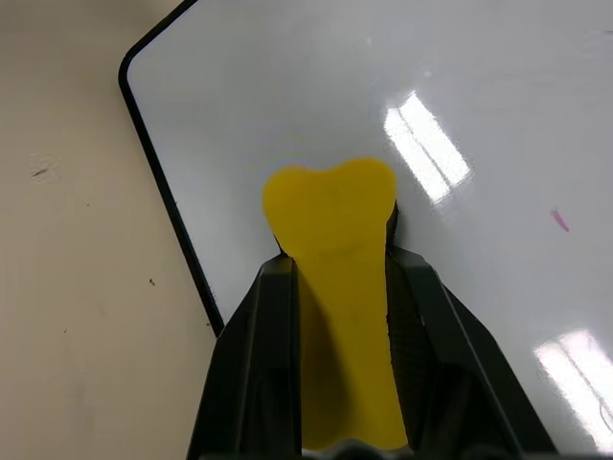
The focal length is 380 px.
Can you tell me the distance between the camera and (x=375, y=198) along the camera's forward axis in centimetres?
9.1

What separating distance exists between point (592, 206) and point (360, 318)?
6.1 cm

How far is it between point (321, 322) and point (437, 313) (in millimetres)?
30

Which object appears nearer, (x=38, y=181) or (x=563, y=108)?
(x=563, y=108)

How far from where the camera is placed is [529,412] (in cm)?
5.7

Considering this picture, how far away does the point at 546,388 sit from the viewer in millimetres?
87

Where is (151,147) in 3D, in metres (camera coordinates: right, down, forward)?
(-0.053, -0.029, 0.134)

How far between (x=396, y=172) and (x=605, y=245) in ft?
0.171

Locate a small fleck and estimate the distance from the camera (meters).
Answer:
[558, 221], 0.091 meters

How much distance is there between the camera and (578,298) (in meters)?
0.088

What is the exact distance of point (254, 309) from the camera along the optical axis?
0.073m

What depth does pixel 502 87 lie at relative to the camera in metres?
0.099

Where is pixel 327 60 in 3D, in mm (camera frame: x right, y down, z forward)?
(8, -52, 116)

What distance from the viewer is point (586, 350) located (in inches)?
3.38

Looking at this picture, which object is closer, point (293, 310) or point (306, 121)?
point (293, 310)

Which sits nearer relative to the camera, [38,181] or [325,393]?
[325,393]

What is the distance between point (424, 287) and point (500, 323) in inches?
1.35

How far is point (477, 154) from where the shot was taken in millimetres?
100
